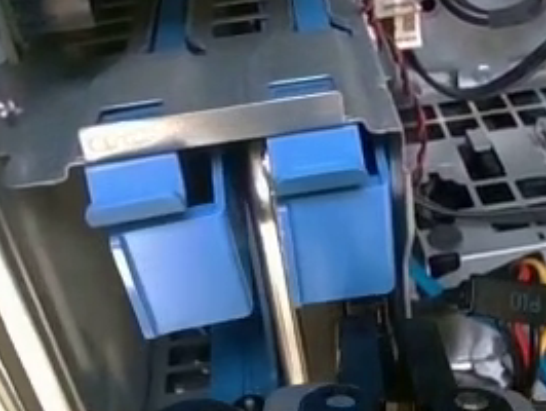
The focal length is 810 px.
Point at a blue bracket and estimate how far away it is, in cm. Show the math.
Position in the image: (183, 268)
Endpoints: (112, 254), (232, 226)
Apparent size = sqrt((232 - 112)**2 + (254 - 226)**2) = 123 px
Actual size ~ 2.2 cm
Distance from the camera = focal length * actual size / apparent size = 810 * 2.2 / 123 = 14.5 cm
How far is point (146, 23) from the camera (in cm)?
18.3
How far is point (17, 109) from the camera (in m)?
0.15
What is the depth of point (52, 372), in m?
0.14
